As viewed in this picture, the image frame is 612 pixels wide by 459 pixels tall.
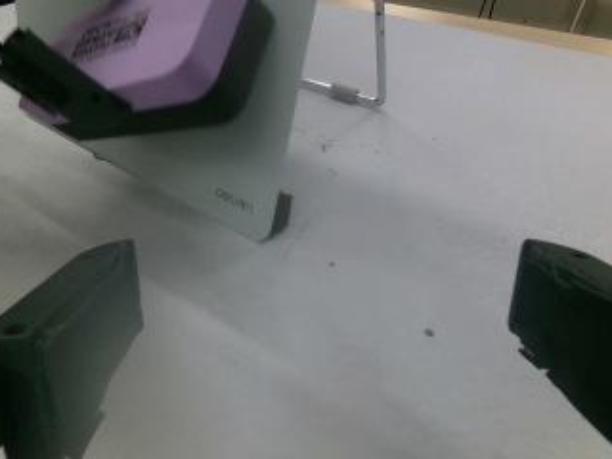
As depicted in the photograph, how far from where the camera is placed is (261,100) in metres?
0.162

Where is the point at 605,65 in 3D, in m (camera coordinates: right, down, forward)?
(0.218, -0.120, 0.313)

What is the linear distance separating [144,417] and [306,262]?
0.273 ft

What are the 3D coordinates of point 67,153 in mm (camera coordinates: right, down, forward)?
(-139, -44, 236)

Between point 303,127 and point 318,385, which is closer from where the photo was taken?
point 318,385

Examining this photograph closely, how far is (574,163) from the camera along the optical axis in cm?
22.8

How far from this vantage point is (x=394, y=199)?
0.678 feet

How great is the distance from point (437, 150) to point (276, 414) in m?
0.171

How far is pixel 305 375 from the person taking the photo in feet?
0.454

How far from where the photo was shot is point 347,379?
0.453ft

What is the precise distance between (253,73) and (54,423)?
0.118 m

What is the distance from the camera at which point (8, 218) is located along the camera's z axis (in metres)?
0.194

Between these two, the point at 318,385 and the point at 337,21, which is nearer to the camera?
the point at 318,385

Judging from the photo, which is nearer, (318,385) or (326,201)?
(318,385)

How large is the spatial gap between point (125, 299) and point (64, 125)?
0.119 m

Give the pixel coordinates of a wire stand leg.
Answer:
[381, 64]

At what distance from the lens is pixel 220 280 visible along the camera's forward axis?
0.551 ft

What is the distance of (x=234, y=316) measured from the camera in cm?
15.5
